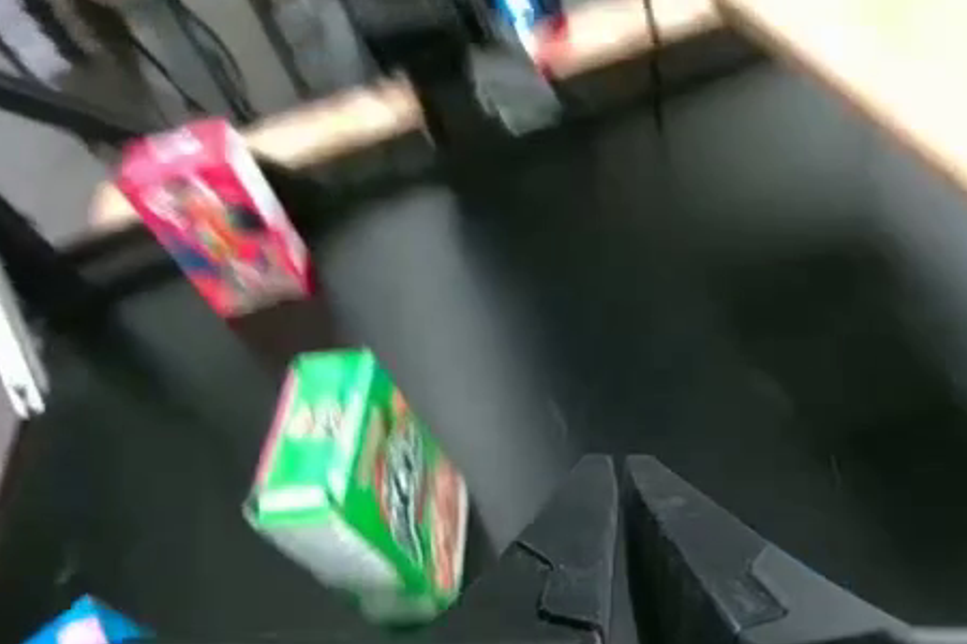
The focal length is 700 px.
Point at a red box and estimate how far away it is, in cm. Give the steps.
Pixel: (194, 185)
Edges: (163, 133), (263, 305)
Apparent size = sqrt((263 - 163)^2 + (305 - 133)^2) = 199 px
Physical size ≈ 13.1 cm
Distance = focal length * physical size / apparent size = 700 * 13.1 / 199 = 46.1 cm
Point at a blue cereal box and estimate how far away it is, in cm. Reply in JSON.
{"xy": [88, 625], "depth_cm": 24.1}
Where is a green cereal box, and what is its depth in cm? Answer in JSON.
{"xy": [356, 505], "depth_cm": 26.3}
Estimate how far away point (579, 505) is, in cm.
8.6
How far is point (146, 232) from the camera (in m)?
0.589
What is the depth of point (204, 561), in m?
0.392
